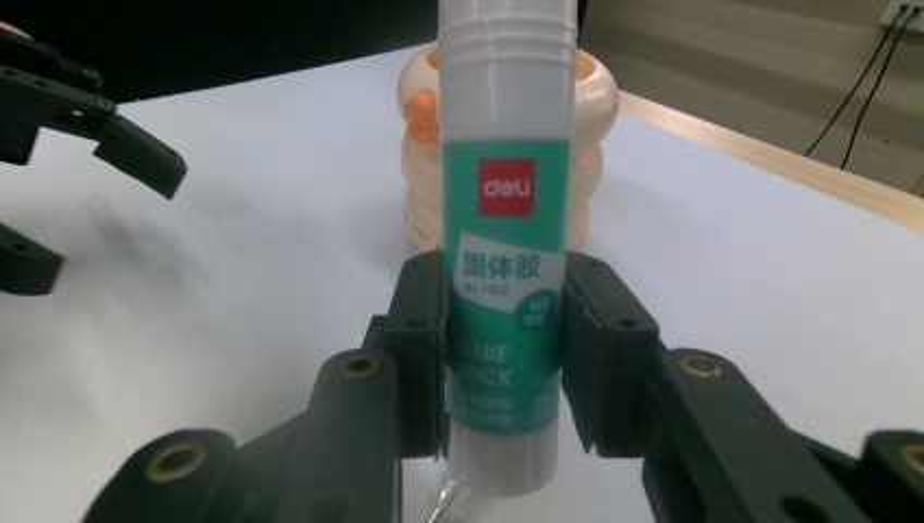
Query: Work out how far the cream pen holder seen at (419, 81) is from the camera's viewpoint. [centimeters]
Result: 19.7
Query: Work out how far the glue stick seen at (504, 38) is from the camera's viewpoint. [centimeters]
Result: 8.0
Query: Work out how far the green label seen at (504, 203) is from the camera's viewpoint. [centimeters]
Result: 8.5
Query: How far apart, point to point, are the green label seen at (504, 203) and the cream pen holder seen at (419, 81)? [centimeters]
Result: 13.1
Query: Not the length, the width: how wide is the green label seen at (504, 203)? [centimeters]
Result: 2.0
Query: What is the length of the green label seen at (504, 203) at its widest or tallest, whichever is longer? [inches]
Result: 2.2
